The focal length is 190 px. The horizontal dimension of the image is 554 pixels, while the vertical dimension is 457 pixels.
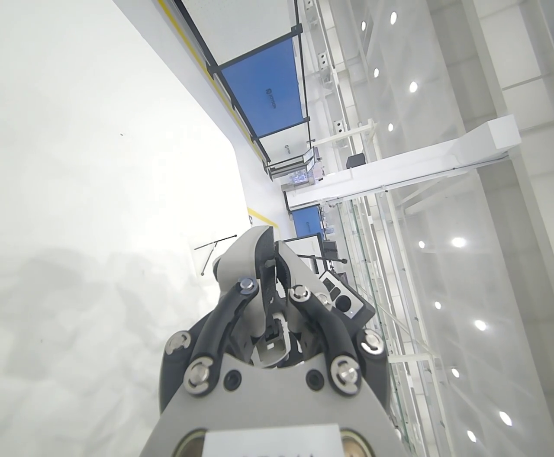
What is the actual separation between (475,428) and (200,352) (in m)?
5.432

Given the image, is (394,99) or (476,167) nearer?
(476,167)

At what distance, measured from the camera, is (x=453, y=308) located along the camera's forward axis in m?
3.096

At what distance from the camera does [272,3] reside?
117.9cm

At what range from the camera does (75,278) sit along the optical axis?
0.569 ft

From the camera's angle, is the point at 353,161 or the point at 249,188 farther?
the point at 353,161

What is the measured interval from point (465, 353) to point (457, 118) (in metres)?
3.492

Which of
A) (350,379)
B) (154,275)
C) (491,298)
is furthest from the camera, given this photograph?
(491,298)

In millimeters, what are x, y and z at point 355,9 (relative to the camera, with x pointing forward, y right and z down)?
(3428, 1523, -3948)

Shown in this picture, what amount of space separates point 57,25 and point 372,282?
4936mm

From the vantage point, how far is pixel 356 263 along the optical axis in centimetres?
431.4

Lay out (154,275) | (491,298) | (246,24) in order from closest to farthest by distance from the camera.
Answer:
1. (154,275)
2. (246,24)
3. (491,298)

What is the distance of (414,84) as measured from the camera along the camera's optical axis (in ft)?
9.760

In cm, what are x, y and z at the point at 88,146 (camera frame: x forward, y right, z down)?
(20.3, -19.1, -8.9)

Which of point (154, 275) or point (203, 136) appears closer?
point (154, 275)

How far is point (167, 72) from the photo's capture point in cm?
35.6

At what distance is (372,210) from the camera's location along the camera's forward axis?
415.3 centimetres

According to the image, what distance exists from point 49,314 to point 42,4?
11.25 inches

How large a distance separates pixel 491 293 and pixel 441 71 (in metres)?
3.038

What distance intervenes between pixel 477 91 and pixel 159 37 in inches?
138.52

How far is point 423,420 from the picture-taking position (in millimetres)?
3863

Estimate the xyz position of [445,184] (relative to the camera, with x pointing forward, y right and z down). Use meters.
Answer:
(2.916, 2.658, -0.707)

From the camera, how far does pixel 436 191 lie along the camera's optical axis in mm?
3071
